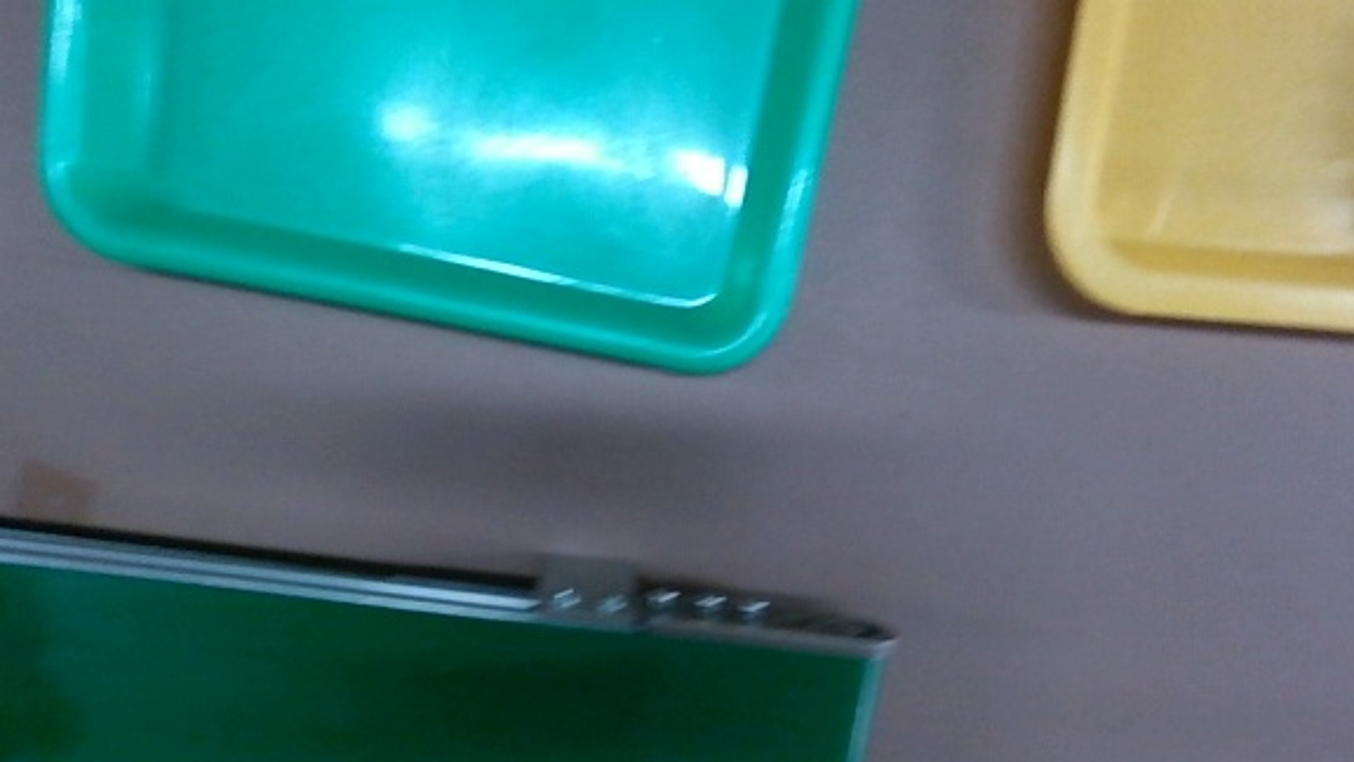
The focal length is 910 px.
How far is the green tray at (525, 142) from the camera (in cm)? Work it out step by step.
Physical size ≈ 25.6 cm
Edge pixels: (41, 157), (821, 157)
Size in the image = 821 - 41 = 780 px
Depth = focal length * physical size / size in the image = 910 * 25.6 / 780 = 29.9 cm
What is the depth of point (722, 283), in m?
0.32
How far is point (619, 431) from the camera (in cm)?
33.9
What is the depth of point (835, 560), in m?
0.35
